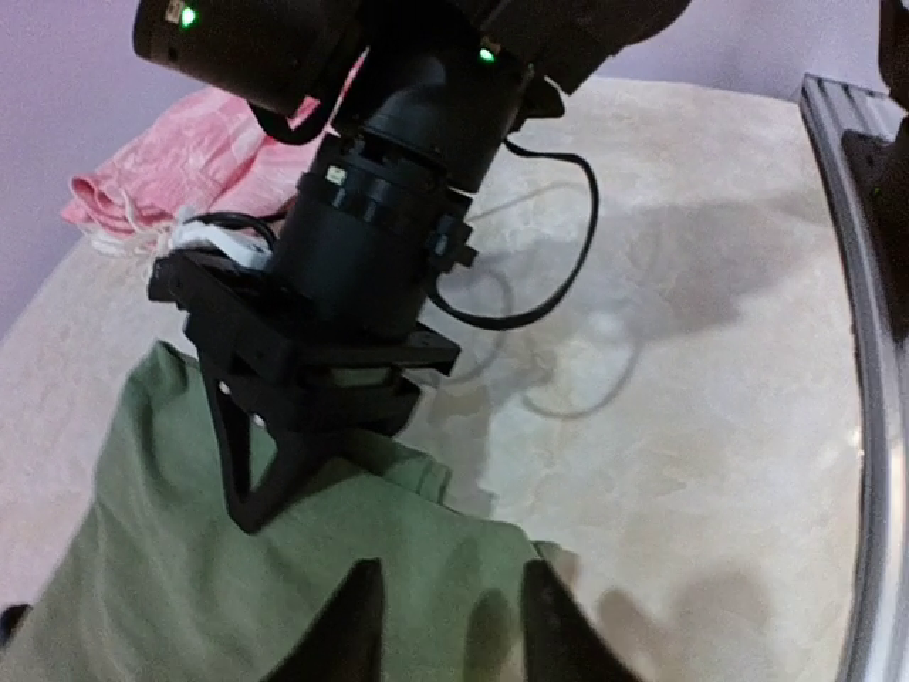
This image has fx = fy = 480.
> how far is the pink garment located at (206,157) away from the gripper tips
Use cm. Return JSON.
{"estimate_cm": 35.9}
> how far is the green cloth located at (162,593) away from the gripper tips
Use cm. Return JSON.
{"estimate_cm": 18.2}
